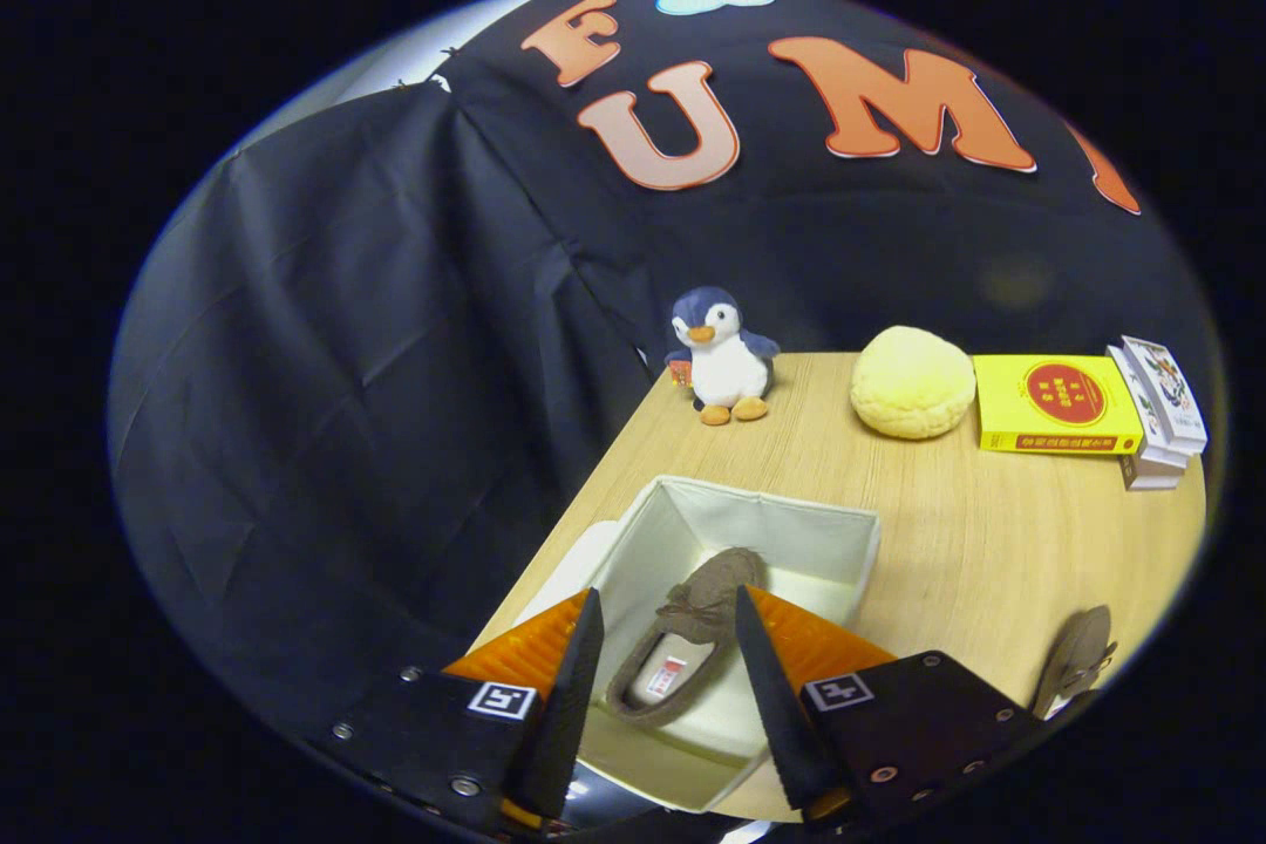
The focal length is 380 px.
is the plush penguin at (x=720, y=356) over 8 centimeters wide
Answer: yes
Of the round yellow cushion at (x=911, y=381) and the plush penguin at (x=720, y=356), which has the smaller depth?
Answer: the round yellow cushion
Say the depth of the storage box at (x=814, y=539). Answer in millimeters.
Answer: 276 millimeters
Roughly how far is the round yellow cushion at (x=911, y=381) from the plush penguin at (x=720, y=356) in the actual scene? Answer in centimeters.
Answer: 26.4 centimeters
